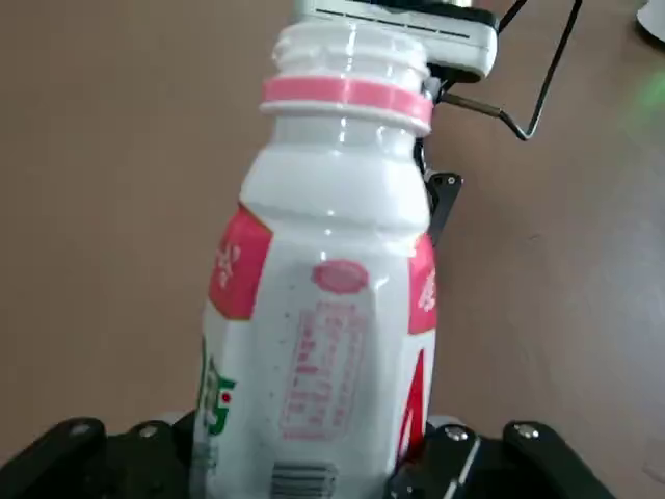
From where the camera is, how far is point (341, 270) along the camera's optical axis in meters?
0.08

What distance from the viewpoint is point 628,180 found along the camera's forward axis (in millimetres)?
452

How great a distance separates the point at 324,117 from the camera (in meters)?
0.09

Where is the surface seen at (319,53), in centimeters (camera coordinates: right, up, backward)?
(-0.3, 4.5, -9.0)

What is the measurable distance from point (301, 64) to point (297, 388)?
7.2cm

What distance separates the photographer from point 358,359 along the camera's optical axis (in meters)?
0.09

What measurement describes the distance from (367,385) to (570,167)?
0.46 m

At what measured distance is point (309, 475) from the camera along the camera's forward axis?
90 mm

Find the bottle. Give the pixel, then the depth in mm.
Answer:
(329, 312), 85 mm

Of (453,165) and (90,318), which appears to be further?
(453,165)

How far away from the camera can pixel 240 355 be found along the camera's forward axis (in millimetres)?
87

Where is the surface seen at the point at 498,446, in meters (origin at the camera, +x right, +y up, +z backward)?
(0.042, -0.049, -0.102)

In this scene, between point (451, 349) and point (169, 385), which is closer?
point (169, 385)

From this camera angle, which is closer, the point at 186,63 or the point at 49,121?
the point at 49,121

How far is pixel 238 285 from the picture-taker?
87mm

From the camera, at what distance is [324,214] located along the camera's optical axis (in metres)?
0.08

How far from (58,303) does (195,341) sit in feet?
0.34

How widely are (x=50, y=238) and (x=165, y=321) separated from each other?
0.399 feet
